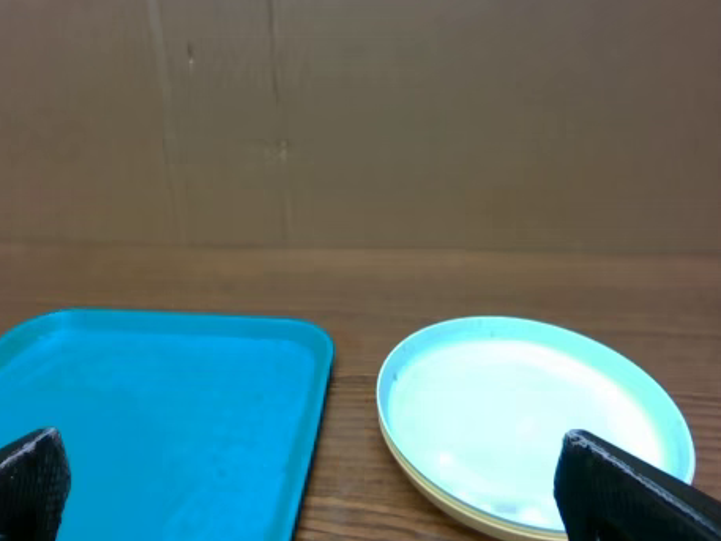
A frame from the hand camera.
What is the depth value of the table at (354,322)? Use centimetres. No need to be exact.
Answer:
48 cm
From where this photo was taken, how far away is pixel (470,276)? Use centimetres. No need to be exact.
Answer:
57 cm
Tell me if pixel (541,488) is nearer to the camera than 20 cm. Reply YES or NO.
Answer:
NO
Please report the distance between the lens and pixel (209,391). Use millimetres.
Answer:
386 mm
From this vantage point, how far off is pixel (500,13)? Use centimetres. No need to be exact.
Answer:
53 cm
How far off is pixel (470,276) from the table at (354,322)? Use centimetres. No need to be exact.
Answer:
16 cm
